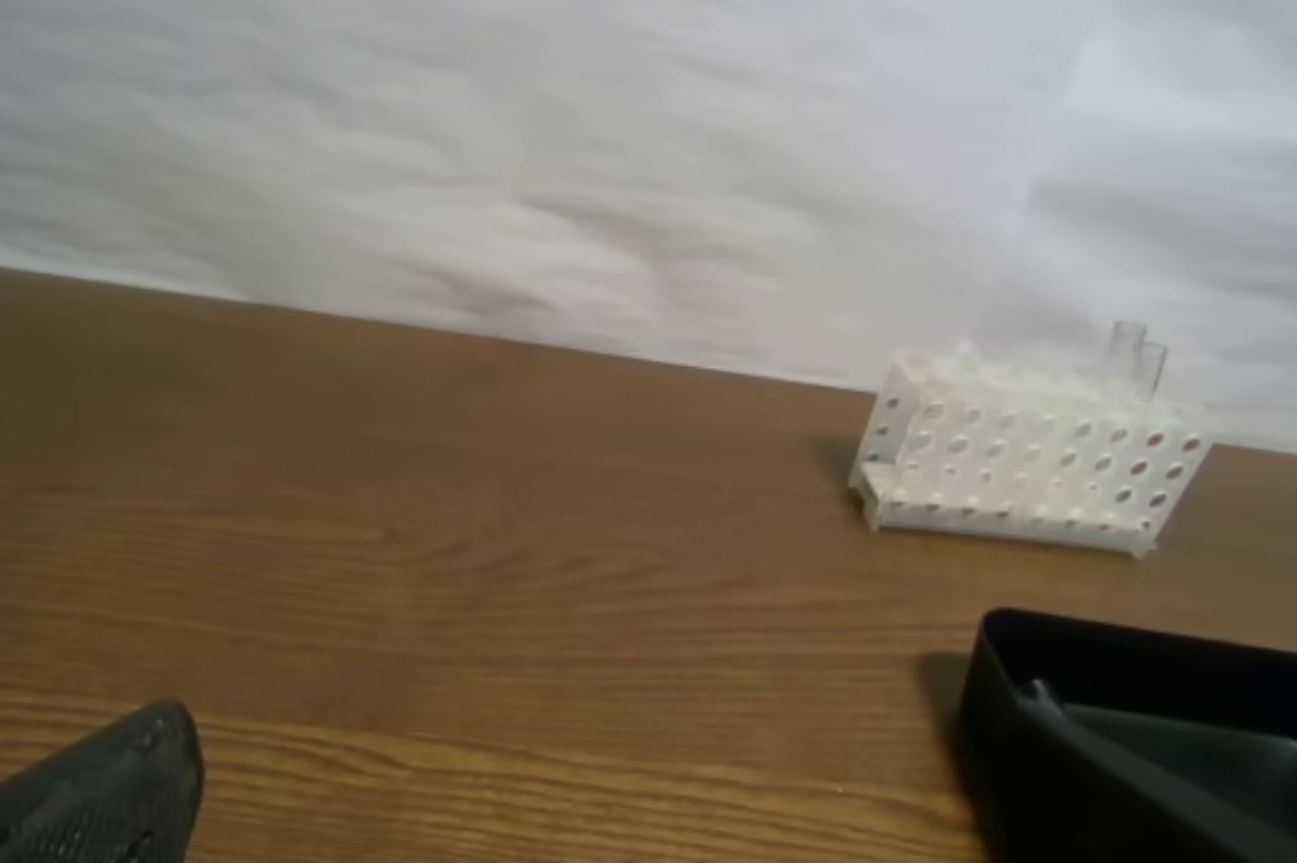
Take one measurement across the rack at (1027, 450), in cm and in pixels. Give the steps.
Actual size ≈ 18.9 cm
Edge pixels: (871, 411), (1210, 447)
Apparent size = √((1210 − 871)² + (447 − 411)²) = 341 px
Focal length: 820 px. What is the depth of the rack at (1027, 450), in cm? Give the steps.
Depth = focal length × actual size ÷ apparent size = 820 × 18.9 ÷ 341 = 45.4 cm
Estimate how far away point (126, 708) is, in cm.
29.8
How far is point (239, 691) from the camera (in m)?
0.313
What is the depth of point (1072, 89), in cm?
53.9
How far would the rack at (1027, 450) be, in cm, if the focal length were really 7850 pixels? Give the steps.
Depth = focal length × actual size ÷ apparent size = 7850 × 18.9 ÷ 341 = 435.1 cm
